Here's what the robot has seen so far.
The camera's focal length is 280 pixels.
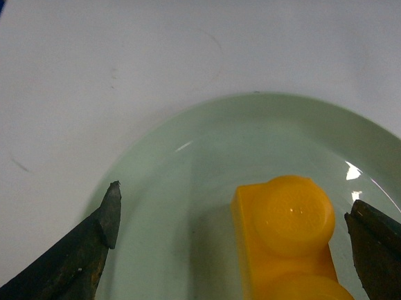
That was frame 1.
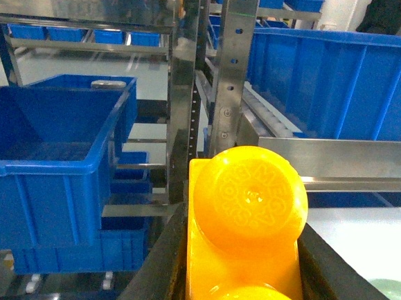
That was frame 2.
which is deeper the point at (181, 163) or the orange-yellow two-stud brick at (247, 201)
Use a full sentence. For the point at (181, 163) versus the orange-yellow two-stud brick at (247, 201), the deeper object is the point at (181, 163).
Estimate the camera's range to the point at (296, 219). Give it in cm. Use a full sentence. Looking through the camera, the point at (296, 219) is about 6.7 centimetres away.
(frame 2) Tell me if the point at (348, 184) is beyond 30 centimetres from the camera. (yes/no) yes
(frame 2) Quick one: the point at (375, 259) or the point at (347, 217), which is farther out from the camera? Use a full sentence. Of the point at (347, 217) and the point at (375, 259), the more remote from the camera is the point at (347, 217).
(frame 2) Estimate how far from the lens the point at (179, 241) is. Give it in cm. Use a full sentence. The distance from the camera to the point at (179, 241) is 7.1 centimetres.
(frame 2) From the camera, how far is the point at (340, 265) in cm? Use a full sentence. The z-distance from the camera to the point at (340, 265) is 6.6 centimetres.
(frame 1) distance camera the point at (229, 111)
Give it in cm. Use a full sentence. The estimated depth of the point at (229, 111) from the camera is 15.4 centimetres.
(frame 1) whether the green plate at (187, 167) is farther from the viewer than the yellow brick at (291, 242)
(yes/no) yes
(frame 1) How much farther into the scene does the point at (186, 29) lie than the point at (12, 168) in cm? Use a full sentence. Taking the point at (12, 168) as the reference, the point at (186, 29) is farther away by 4.3 centimetres.
